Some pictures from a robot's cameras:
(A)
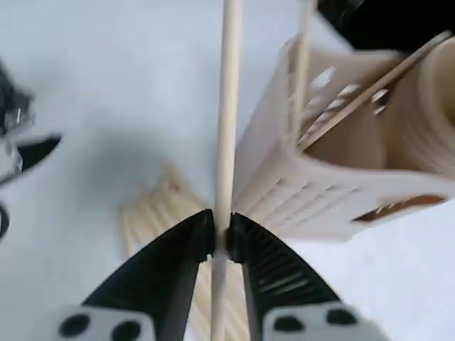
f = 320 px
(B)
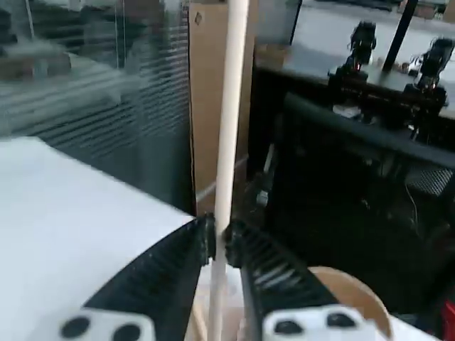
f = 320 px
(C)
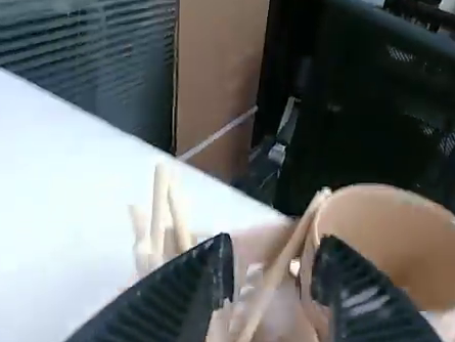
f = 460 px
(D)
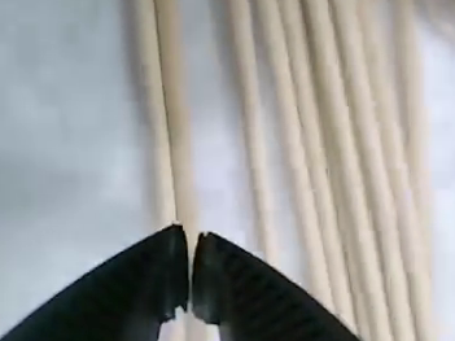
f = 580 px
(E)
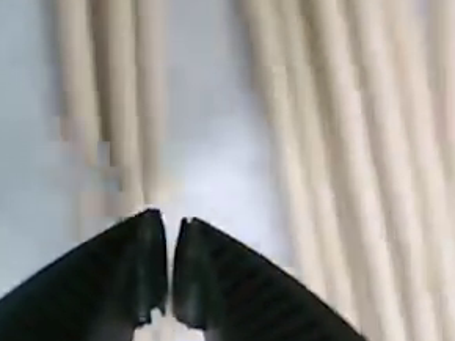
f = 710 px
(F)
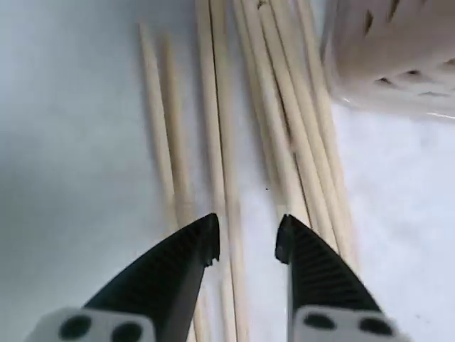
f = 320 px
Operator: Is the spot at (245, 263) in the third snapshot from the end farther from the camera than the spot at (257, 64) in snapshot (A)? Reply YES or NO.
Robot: NO
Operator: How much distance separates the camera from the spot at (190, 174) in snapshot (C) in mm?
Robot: 482 mm
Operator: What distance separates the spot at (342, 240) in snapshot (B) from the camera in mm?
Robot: 714 mm
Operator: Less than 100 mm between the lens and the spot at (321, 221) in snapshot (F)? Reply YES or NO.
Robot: NO
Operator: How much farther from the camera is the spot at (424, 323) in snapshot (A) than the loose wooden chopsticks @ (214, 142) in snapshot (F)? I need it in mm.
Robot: 170 mm
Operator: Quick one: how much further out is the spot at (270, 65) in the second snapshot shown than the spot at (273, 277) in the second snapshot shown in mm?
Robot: 1390 mm
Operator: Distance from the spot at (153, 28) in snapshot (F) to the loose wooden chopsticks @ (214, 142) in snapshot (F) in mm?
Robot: 54 mm
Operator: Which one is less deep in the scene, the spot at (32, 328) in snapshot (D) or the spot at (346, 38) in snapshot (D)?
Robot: the spot at (32, 328) in snapshot (D)
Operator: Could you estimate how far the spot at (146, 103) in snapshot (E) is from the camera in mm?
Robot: 140 mm
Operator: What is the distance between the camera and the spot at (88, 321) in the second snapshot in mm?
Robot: 74 mm
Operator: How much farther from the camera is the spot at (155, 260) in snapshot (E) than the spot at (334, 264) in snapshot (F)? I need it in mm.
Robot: 25 mm
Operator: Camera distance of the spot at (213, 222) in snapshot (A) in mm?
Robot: 133 mm
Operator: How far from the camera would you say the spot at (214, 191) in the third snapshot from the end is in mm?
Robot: 163 mm
